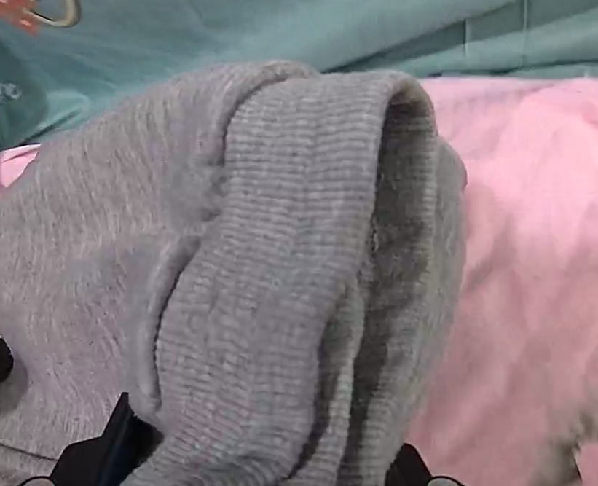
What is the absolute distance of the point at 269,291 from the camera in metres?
0.079

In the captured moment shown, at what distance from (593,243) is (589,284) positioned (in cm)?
2.5

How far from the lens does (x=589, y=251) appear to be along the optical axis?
21.2 centimetres

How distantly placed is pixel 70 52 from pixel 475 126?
1.211 feet

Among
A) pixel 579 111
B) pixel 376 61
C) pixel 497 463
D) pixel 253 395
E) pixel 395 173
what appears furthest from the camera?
pixel 376 61

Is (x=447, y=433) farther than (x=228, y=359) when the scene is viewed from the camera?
Yes

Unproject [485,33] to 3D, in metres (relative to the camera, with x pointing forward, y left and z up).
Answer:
(0.266, -0.130, 0.145)

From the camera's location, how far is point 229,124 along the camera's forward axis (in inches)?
3.62

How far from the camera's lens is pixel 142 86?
0.396m

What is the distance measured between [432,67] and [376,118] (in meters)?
0.248

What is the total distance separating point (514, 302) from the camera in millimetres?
212

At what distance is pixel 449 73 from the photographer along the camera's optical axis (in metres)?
0.286

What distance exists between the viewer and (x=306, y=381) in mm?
73

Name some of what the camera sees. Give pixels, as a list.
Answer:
- grey pants [191, 280]

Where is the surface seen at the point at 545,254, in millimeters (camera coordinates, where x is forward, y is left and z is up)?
(219, -136, -3)

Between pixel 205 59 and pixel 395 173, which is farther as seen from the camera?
pixel 205 59

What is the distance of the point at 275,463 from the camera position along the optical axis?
7.0 centimetres
